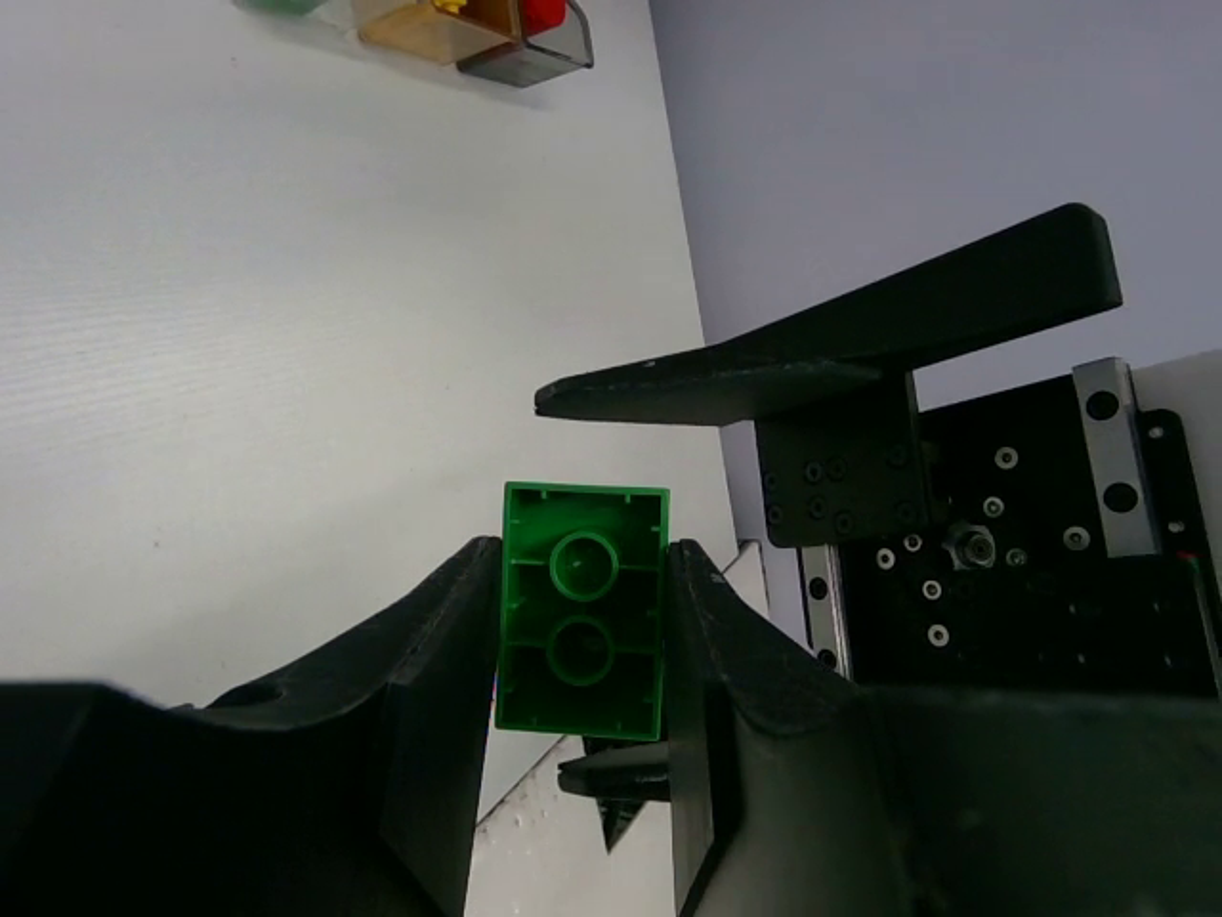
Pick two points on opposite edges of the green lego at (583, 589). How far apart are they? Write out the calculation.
Actual size ~ 4.5 cm
Edges: (577, 733), (588, 485)
Apparent size = sqrt((588 - 577)**2 + (733 - 485)**2) = 248 px
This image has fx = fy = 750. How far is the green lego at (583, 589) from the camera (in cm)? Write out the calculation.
Depth = focal length * actual size / apparent size = 750 * 4.5 / 248 = 13.6 cm
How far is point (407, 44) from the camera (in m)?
0.455
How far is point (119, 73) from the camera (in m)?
0.329
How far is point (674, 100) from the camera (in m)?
0.793
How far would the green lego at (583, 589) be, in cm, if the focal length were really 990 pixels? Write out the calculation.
Depth = focal length * actual size / apparent size = 990 * 4.5 / 248 = 18.0 cm
